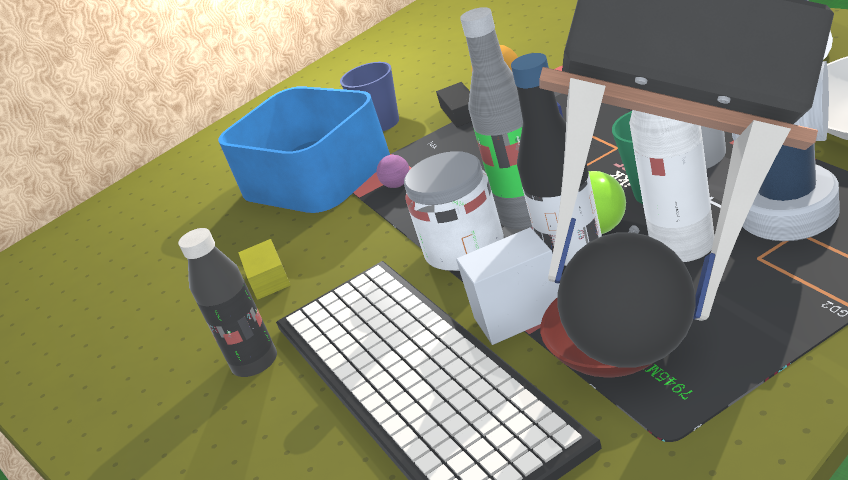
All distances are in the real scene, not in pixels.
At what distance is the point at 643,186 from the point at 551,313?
0.149 metres

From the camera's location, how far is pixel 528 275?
2.764ft

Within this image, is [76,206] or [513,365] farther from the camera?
[76,206]

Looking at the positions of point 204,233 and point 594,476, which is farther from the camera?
point 204,233

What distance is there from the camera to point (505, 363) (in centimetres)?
82.5

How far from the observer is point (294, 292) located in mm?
1030

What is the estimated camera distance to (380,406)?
82.2 centimetres

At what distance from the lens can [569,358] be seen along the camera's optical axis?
80.6 cm

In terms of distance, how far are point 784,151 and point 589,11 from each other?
51.3 centimetres

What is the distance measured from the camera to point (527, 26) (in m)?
1.454

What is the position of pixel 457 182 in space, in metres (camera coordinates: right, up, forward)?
(0.033, 0.056, 0.926)

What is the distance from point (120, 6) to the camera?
52.42 inches

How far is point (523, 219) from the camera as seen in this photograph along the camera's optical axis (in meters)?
1.000

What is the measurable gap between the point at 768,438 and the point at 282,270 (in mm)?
535

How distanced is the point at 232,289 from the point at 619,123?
16.58 inches

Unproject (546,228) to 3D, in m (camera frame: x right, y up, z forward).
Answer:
(0.109, 0.010, 0.851)

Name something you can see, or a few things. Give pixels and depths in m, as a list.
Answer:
- ball (626,299): 0.373 m

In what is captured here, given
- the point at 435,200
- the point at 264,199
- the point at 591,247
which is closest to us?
the point at 591,247
